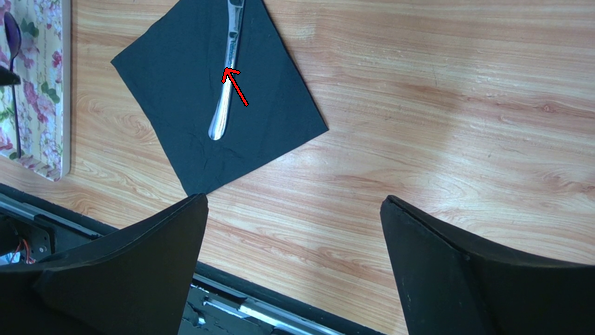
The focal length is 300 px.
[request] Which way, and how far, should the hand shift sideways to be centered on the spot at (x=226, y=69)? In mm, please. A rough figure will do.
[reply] 71 mm to the left
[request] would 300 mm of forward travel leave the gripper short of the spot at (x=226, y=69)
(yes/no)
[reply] no
